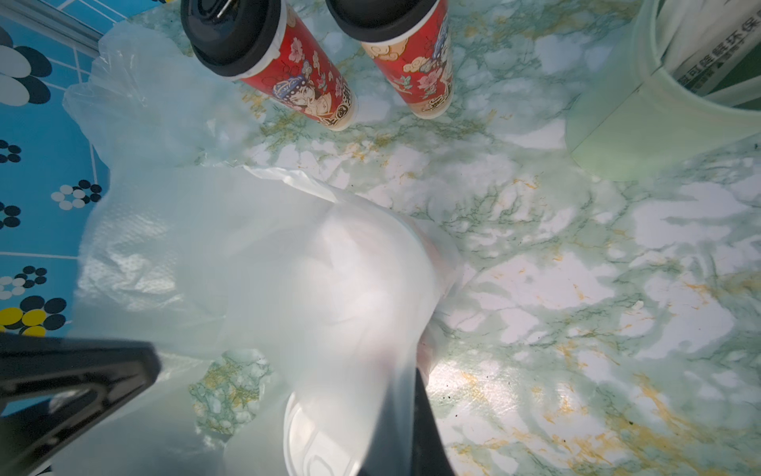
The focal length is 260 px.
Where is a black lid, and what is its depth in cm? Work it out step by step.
Pixel: (231, 28)
Edge pixels: (188, 38), (273, 38)
Apparent size = 273 − 188 = 85 px
Actual size ≈ 6.7 cm
Depth = focal length × actual size ÷ apparent size = 260 × 6.7 ÷ 85 = 20.5 cm
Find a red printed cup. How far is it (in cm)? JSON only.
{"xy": [283, 65], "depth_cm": 23.6}
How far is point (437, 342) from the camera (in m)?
0.322
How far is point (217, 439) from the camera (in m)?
0.410
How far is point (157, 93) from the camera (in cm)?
47.3
